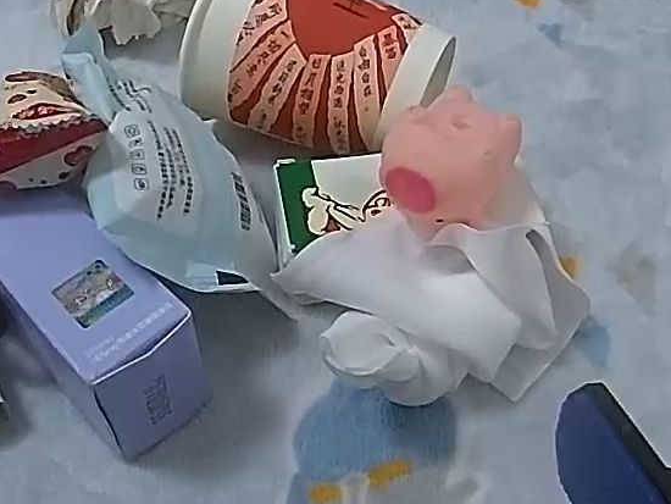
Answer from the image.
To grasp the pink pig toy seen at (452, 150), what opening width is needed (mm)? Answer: 35
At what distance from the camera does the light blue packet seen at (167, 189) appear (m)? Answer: 0.203
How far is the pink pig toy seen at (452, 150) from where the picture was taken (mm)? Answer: 197
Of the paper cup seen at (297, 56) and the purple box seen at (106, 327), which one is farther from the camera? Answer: paper cup
